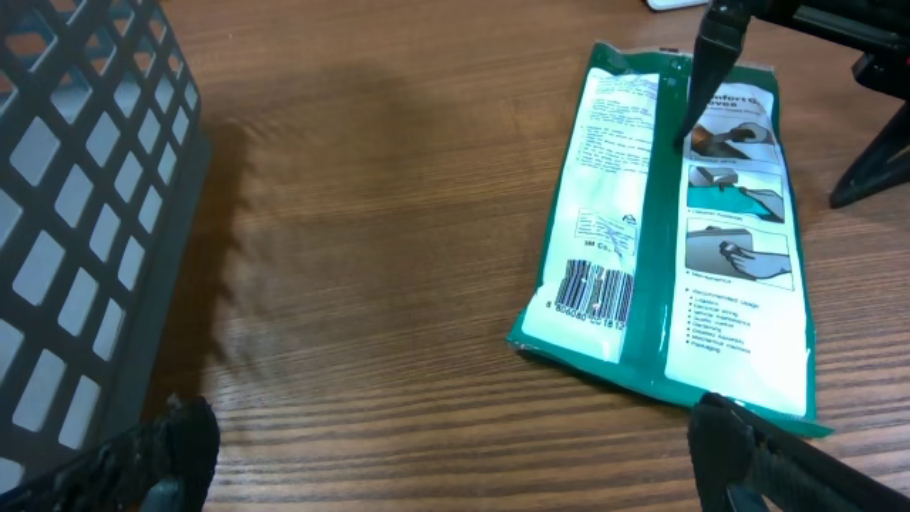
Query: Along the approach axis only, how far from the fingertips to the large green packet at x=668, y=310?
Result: About 12.1 centimeters.
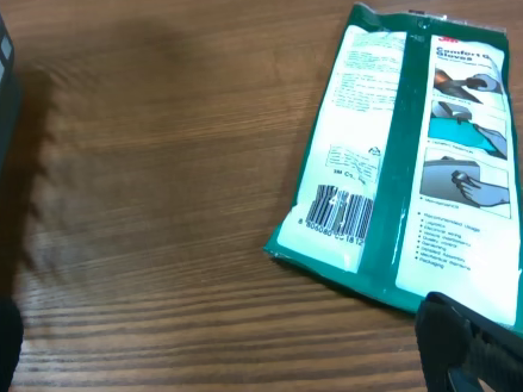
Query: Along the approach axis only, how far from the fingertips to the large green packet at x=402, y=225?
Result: About 12.1 centimeters.
